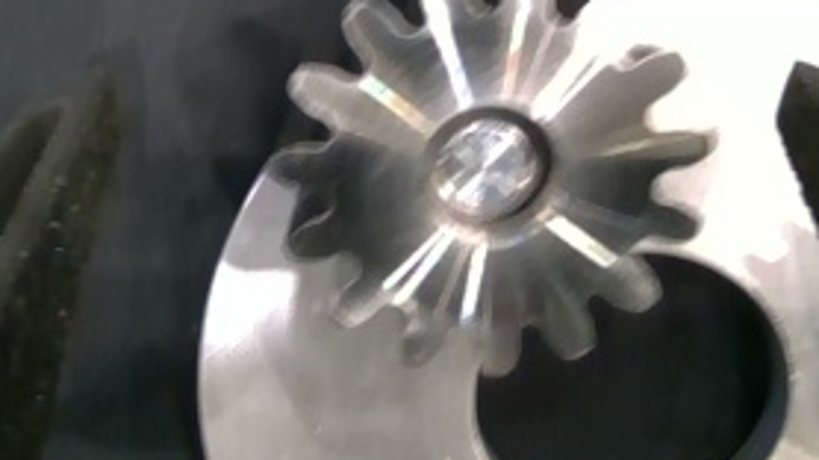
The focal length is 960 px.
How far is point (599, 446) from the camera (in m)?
0.16
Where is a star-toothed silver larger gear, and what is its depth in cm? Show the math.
Pixel: (487, 163)
Opposite edges: (363, 72), (653, 303)
Span in pixels = √((653 − 363)² + (303 − 72)²) = 371 px
Actual span ≈ 4.6 cm
Depth = focal length × actual span / span in pixels = 960 × 4.6 / 371 = 11.9 cm
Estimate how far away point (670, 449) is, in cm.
15.8
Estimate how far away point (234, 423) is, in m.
0.15
